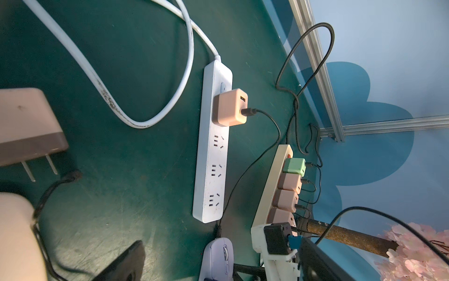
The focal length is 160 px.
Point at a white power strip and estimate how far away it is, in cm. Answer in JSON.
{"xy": [217, 79], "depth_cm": 23.3}
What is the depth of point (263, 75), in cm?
38.1
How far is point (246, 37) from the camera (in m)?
0.328
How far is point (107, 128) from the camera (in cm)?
16.1
